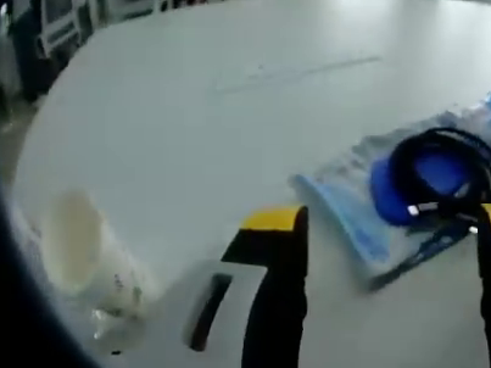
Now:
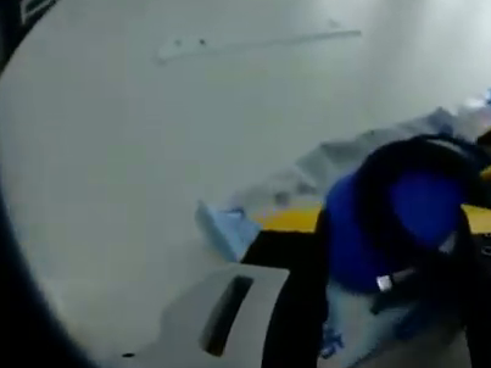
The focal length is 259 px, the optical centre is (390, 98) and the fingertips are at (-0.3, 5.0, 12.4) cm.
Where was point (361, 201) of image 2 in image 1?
[394, 168]
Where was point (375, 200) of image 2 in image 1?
[403, 167]
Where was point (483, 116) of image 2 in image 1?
[482, 114]
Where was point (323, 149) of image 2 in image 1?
[367, 139]
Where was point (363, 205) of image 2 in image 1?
[396, 170]
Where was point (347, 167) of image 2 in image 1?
[383, 151]
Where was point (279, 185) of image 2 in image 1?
[340, 163]
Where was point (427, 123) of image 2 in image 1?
[437, 122]
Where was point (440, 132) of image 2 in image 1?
[448, 126]
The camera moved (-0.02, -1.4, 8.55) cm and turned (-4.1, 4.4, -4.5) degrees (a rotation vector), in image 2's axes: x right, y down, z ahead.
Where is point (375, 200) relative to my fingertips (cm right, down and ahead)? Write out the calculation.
Match in image 1: (403, 167)
Lens distortion: too large to triangulate
Depth ≈ 14.1 cm
Right of the camera ≈ -0.9 cm
Down from the camera ≈ 5.9 cm
Offset = (right, down, depth) − fingertips = (-0.9, 5.9, 14.1) − (-0.3, 5.0, 12.4) = (-0.6, 0.9, 1.7) cm
If I closed now, would that point be between the fingertips? no
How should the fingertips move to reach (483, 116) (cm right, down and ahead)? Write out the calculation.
Match in image 1: (482, 114)
Lens distortion: too large to triangulate
Depth ≈ 27.0 cm
Right of the camera ≈ 10.2 cm
Down from the camera ≈ 1.9 cm
Offset = (right, down, depth) − fingertips = (10.2, 1.9, 27.0) − (-0.3, 5.0, 12.4) = (10.5, -3.1, 14.6) cm
If I closed now, would that point be between the fingertips? no
